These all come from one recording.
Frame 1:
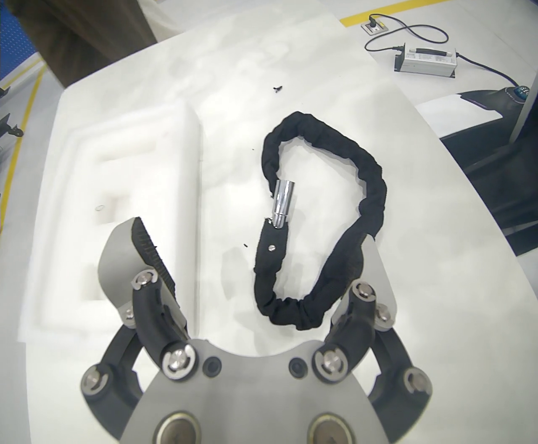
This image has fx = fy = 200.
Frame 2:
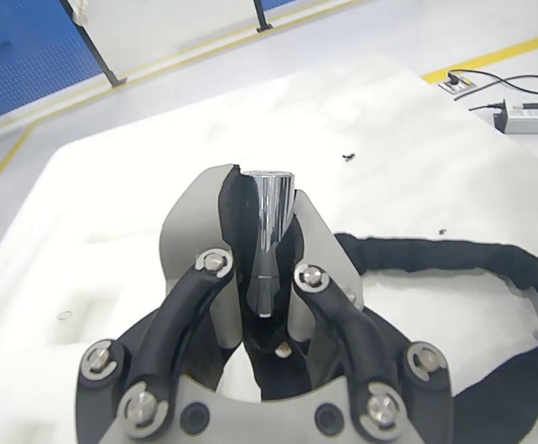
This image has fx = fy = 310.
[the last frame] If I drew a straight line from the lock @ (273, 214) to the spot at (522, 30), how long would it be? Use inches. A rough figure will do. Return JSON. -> {"result_in": 85}
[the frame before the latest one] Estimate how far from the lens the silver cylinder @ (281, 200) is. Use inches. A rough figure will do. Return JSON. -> {"result_in": 8}
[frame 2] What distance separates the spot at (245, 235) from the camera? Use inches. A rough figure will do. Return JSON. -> {"result_in": 4}
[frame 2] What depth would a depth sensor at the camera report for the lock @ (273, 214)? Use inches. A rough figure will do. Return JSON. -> {"result_in": 4}
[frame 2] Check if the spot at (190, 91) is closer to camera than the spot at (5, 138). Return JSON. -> {"result": true}
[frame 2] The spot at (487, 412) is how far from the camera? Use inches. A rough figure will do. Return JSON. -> {"result_in": 6}
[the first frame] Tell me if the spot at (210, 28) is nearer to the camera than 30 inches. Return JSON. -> {"result": true}
